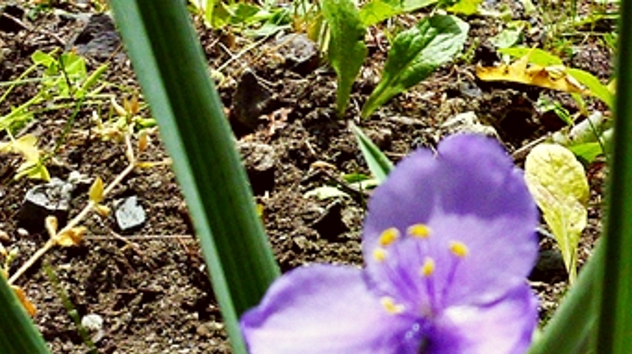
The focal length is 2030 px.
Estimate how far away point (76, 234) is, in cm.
50.1
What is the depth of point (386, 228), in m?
0.260
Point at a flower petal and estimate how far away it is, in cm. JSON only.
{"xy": [330, 340], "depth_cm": 25.3}
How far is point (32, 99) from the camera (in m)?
0.552
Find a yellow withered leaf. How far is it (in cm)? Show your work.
Position in the image: (560, 195)
Edge pixels: (545, 143), (573, 275)
Size in pixels = sqrt((573 - 545)^2 + (275 - 143)^2) = 135 px
Real size ≈ 3.0 cm
Distance from the camera = focal length * real size / size in pixels = 2030 * 3.0 / 135 = 45.1 cm
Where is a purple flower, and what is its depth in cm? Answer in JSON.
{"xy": [412, 290], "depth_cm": 25.4}
